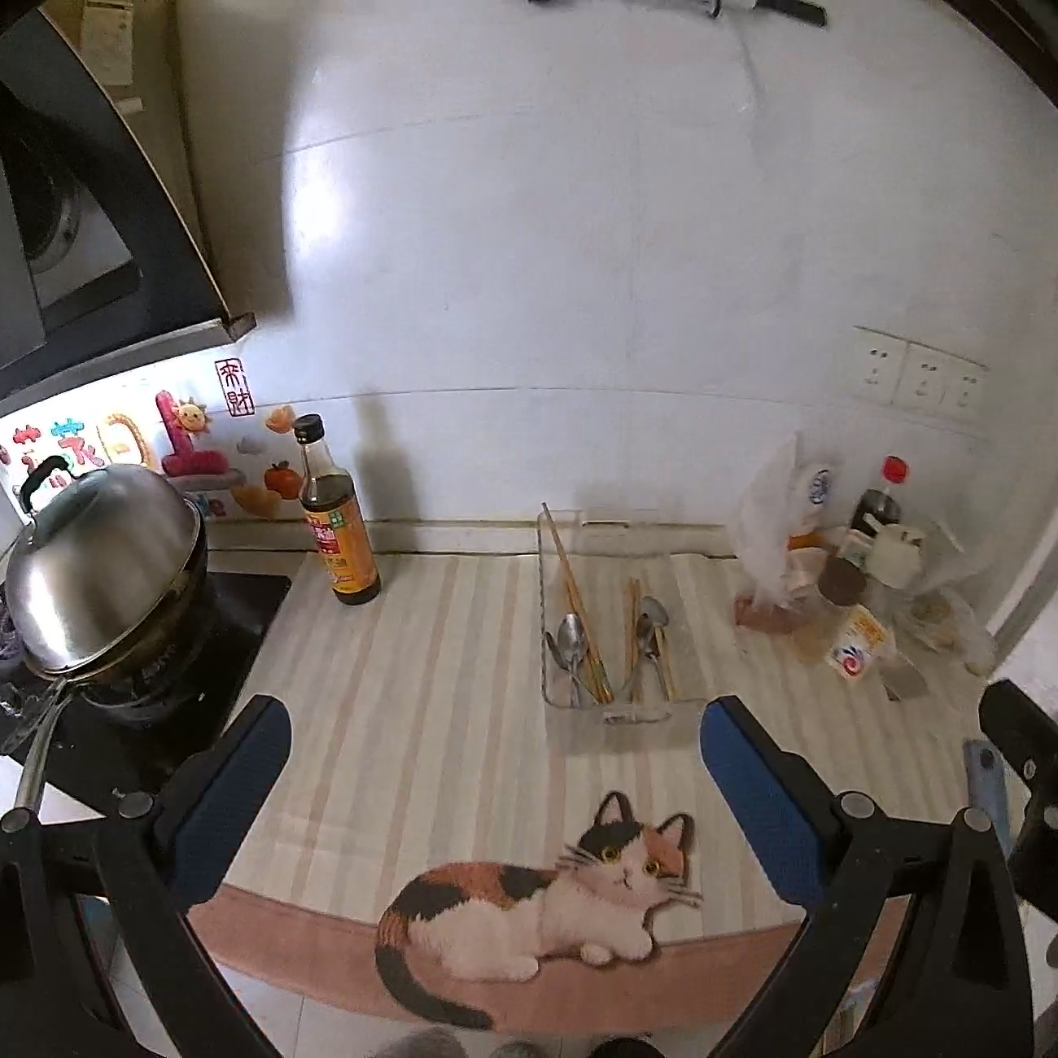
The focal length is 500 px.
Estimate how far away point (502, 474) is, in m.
0.59
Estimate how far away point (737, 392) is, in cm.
48.6
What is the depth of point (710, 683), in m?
0.49
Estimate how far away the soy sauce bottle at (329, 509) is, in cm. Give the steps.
Physical span: about 6.2 cm
Edge pixels: (304, 517), (358, 502)
Span in the image = sqrt((358 - 304)^2 + (517 - 502)^2) = 56 px
Depth = focal length * physical span / span in the image = 500 * 6.2 / 56 = 55.4 cm
